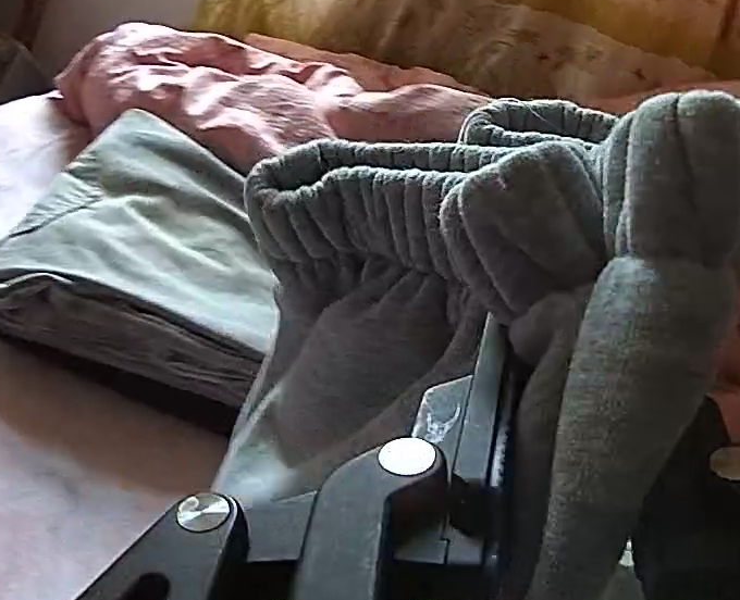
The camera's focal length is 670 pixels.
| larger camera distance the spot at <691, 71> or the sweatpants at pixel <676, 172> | spot at <691, 71> |
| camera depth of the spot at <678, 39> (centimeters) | 123.4 |
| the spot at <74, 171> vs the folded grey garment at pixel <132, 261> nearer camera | folded grey garment at pixel <132, 261> |
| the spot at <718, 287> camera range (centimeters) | 8.1 |
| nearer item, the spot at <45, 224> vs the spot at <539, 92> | spot at <45, 224> |
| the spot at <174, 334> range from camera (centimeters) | 39.2 |
